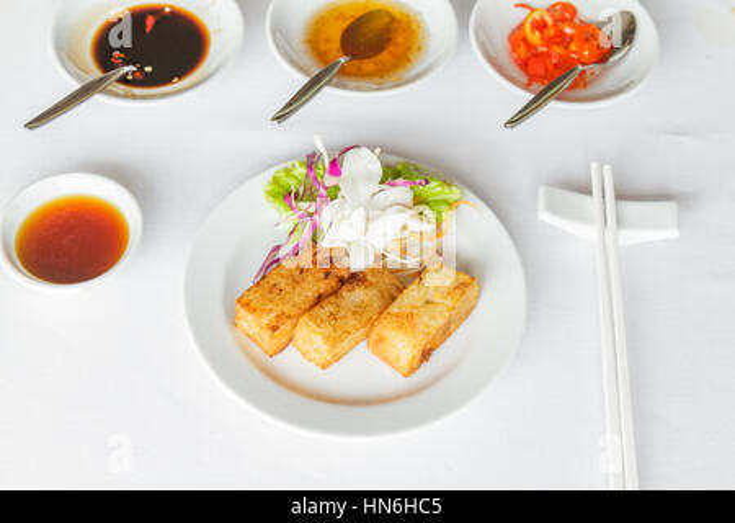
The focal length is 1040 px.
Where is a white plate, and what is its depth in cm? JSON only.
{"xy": [358, 373], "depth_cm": 59.8}
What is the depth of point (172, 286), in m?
0.63
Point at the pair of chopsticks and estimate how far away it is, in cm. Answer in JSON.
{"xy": [614, 337], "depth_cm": 60.1}
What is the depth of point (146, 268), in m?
0.64
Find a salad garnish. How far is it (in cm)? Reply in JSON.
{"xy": [355, 205], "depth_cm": 63.7}
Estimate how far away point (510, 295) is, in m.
0.61
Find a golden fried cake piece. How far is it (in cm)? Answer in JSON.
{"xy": [423, 317], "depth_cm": 59.4}
